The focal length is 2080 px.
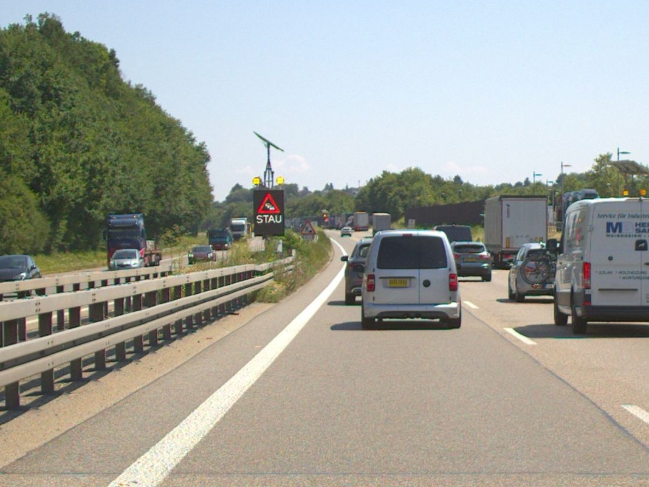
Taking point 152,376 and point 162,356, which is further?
point 162,356

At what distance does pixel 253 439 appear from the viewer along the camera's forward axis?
640 inches

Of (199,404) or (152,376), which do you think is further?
(152,376)

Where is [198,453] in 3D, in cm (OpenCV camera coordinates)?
(-91, 151, 1510)

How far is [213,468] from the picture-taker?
46.4 feet

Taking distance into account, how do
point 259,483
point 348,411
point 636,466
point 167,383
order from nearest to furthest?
point 259,483 → point 636,466 → point 348,411 → point 167,383

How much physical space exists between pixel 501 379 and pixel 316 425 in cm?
625

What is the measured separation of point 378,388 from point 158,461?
7444 millimetres

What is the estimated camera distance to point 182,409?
62.2 feet

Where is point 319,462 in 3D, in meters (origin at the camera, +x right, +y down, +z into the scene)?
(-0.03, 1.52, 14.58)

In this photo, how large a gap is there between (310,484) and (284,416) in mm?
5107

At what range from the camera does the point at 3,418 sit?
18208 millimetres

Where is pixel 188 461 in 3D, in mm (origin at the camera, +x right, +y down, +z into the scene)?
(-951, 1512, 14555)

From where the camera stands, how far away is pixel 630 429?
1720 centimetres

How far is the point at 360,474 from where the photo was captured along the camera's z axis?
13.8m

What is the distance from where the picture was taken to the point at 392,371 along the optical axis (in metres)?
24.9

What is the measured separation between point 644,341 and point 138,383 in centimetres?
1133

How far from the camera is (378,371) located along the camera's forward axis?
81.6 ft

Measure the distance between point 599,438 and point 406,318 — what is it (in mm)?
19533

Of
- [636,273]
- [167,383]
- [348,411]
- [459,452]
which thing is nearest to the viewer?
[459,452]

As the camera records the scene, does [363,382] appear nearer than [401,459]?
No

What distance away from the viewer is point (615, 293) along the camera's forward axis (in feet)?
109

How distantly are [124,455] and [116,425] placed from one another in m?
2.51
